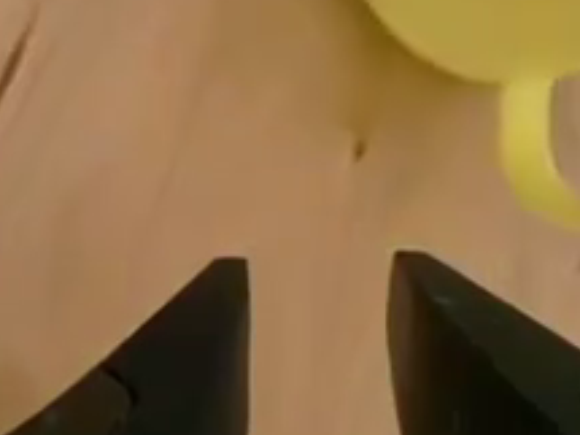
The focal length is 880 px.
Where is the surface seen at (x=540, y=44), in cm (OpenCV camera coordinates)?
(5.0, -3.5, 17.8)

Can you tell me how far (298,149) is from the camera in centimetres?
21.8

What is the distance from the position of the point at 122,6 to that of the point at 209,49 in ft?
0.077

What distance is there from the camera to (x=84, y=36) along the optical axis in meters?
0.202

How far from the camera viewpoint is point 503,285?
0.236 m

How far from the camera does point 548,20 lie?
167 millimetres

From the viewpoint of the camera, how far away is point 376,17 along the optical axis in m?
0.226

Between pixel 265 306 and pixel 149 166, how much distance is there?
0.145 ft

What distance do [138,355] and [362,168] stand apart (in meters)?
0.152

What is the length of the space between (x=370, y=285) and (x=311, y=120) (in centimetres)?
4.4

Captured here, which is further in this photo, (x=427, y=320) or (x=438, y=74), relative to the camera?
(x=438, y=74)

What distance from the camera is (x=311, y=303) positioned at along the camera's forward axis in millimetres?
218

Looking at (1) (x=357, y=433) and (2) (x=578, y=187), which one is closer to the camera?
(1) (x=357, y=433)

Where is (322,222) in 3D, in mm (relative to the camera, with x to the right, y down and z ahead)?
(8, 1, 220)

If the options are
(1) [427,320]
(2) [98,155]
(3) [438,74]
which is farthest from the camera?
(3) [438,74]

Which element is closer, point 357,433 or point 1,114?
point 1,114

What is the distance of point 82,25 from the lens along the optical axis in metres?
0.201

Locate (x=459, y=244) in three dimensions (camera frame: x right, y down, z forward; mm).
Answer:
(43, 7, 232)

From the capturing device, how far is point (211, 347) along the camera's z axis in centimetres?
8.2

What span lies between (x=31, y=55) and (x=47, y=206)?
0.116ft

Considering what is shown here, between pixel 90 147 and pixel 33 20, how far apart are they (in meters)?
0.033

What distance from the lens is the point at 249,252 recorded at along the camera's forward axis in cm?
21.3

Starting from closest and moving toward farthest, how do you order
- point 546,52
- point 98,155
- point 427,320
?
1. point 427,320
2. point 546,52
3. point 98,155
